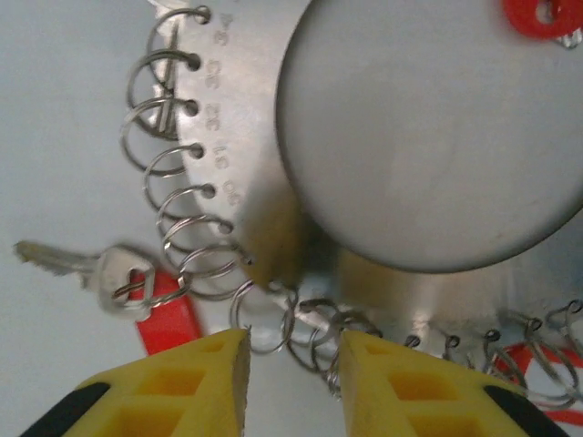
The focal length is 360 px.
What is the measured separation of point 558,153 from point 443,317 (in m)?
0.055

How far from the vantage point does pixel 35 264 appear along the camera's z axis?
122 mm

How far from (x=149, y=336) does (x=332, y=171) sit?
3.28 inches

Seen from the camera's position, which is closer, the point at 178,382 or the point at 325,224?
the point at 178,382

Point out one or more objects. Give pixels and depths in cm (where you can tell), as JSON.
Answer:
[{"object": "red tag", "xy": [168, 320], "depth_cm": 11.9}, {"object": "keyring", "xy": [238, 137]}, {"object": "metal key", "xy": [60, 258], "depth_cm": 12.0}]

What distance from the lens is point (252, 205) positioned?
10.6 cm

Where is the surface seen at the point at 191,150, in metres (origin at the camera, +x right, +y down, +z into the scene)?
(-0.029, -0.020, 0.104)

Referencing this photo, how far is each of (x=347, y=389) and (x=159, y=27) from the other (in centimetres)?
10.5

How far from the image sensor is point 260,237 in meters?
0.108

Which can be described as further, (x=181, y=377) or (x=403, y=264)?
(x=403, y=264)

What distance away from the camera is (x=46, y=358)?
13.3 cm

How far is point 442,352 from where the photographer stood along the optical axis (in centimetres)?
11.1

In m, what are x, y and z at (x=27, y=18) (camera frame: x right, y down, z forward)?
(-0.074, -0.057, 0.101)

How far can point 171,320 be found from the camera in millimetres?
119

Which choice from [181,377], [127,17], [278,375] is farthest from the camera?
[278,375]

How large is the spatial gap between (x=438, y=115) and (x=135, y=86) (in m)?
0.084

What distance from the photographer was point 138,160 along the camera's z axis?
10.8cm

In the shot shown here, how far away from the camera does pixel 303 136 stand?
100 millimetres
